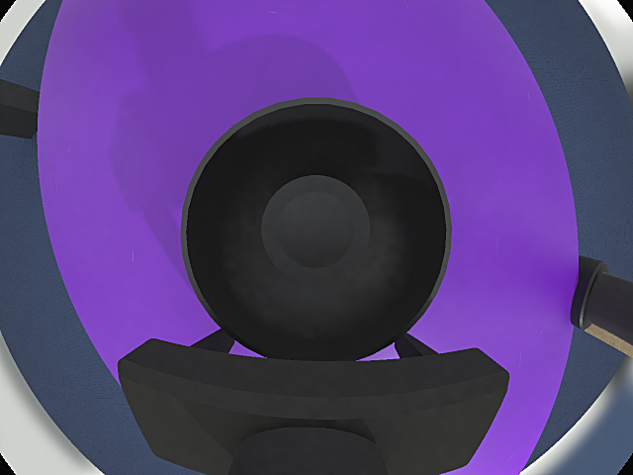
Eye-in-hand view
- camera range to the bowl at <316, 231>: 137 millimeters.
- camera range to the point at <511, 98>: 129 millimeters.
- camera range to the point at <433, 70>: 127 millimeters.
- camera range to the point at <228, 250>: 119 millimeters.
